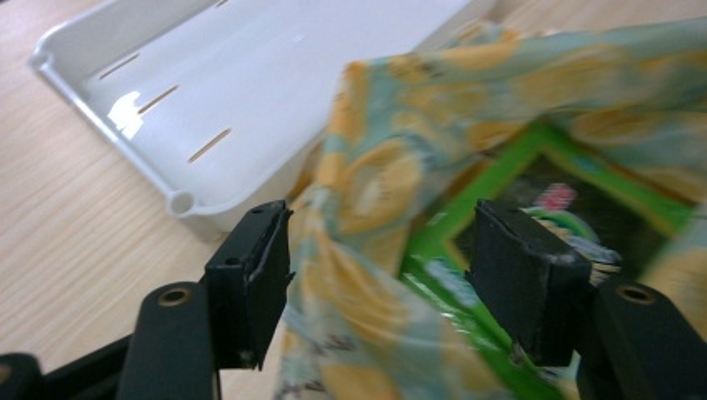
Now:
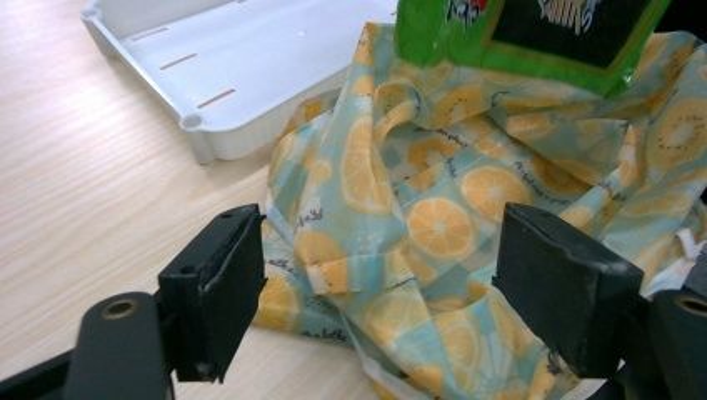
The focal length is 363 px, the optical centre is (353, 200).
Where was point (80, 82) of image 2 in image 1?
[48, 144]
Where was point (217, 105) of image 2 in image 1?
[214, 155]
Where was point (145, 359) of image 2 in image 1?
on the gripper
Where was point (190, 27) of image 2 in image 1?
[166, 50]
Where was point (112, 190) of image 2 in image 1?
[105, 290]
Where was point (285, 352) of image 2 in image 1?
out of view
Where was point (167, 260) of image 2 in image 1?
hidden
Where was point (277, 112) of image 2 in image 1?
[285, 169]
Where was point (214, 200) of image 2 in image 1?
hidden
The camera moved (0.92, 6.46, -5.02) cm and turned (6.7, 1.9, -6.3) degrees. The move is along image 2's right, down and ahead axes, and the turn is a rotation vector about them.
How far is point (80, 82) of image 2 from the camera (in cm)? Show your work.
In image 1: (48, 144)
Lens distortion: small
Without the rotation = (48, 144) rotated by (-6.7, -1.9, 6.3) degrees = (38, 152)
Parallax in y = 152 - 82 = 70 px
Pixels from centre = 152 - 200 = -48 px
Depth = (focal length * move down - pixels from centre * move ahead) / parallax = (363 * 6.46 - (-48) * (-5.02)) / 70 = (2344.98 - 240.96) / 70 = 2104.02 / 70 = 30.1 cm
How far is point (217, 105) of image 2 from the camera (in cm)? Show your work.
In image 1: (214, 155)
Lens distortion: small
Without the rotation = (214, 155) rotated by (-6.7, -1.9, 6.3) degrees = (205, 182)
Parallax in y = 182 - 105 = 77 px
Pixels from centre = 182 - 200 = -18 px
Depth = (focal length * move down - pixels from centre * move ahead) / parallax = (363 * 6.46 - (-18) * (-5.02)) / 77 = (2344.98 - 90.36) / 77 = 2254.62 / 77 = 29.3 cm
